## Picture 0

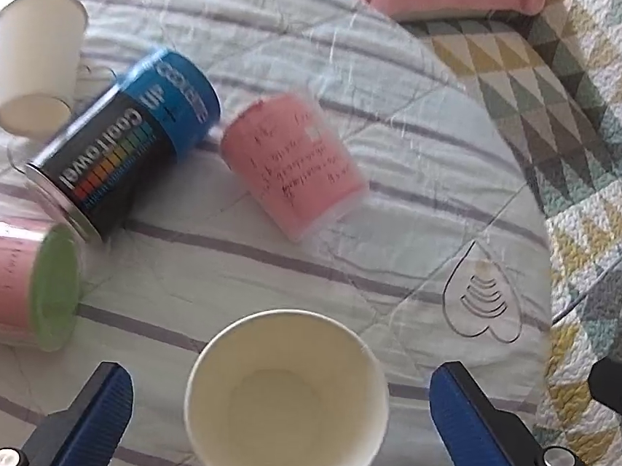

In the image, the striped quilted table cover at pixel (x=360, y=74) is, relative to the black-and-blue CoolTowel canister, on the right.
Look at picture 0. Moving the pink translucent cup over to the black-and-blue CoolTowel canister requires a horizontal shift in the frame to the left.
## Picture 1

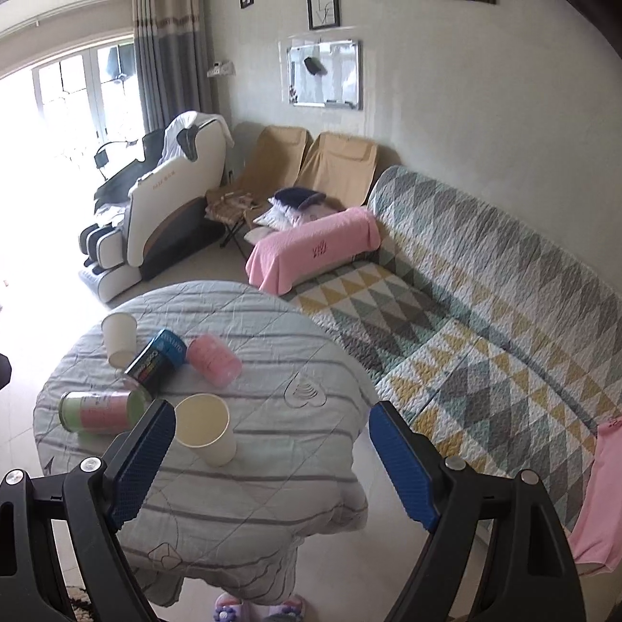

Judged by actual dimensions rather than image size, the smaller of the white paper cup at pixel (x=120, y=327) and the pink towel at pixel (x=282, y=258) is the white paper cup.
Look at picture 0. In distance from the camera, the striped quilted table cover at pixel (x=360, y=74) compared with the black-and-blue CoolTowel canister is farther.
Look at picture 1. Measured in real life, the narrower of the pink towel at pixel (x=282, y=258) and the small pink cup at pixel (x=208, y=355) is the small pink cup.
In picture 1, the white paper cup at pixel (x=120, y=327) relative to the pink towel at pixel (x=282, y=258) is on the left.
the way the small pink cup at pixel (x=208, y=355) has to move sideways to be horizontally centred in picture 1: right.
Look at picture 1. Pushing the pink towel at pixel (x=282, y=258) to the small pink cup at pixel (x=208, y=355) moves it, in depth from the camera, closer
